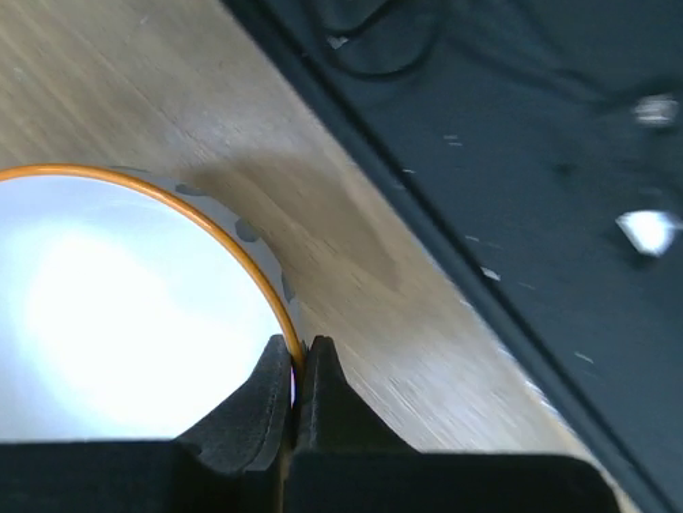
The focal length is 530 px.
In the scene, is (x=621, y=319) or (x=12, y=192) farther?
(x=621, y=319)

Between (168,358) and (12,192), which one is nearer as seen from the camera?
(12,192)

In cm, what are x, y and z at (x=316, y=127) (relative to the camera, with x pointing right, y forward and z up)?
(-0.9, 19.1, 4.6)

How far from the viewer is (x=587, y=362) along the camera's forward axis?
0.655 feet

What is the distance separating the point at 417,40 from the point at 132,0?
100mm

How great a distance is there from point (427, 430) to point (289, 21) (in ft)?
0.527

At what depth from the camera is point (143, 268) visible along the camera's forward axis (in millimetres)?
151

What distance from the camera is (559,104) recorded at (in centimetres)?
18.2

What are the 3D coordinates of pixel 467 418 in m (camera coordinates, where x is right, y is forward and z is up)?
(0.049, 0.208, -0.064)

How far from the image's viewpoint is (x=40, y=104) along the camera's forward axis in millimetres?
196

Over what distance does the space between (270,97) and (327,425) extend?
13.6 centimetres

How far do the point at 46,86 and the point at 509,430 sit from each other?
0.718ft

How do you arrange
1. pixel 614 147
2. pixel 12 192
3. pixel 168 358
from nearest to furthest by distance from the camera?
pixel 12 192, pixel 168 358, pixel 614 147

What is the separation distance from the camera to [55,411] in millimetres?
159

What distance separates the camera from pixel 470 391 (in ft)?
0.674

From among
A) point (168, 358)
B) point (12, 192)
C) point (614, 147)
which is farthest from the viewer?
point (614, 147)

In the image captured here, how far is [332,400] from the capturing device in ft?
0.313

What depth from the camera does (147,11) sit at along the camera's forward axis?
7.37 inches

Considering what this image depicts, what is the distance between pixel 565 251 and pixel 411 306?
0.191ft

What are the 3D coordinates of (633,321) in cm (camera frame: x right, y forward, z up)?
(10.6, 19.5, -2.4)

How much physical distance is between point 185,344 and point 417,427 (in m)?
0.102

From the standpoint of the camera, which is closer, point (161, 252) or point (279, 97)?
point (161, 252)

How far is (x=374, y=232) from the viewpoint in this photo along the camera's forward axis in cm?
19.6
